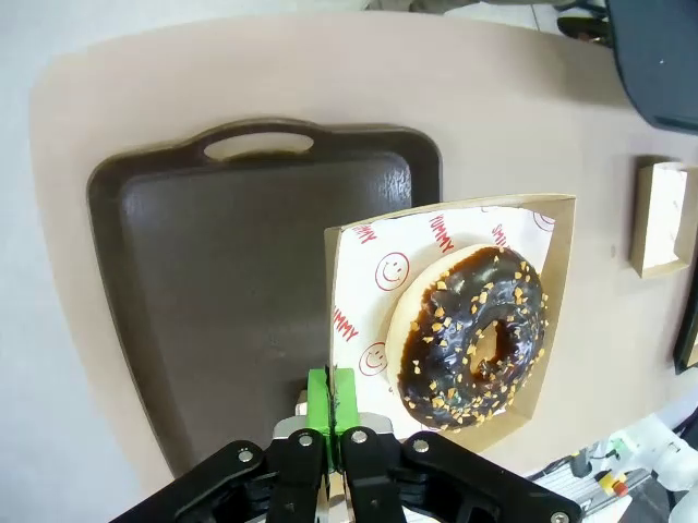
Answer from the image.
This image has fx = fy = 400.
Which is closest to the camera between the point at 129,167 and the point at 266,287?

The point at 129,167.

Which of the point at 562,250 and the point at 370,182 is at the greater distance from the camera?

The point at 370,182.

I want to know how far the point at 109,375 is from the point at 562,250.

0.403 m.

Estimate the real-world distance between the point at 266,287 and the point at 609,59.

0.442 m.

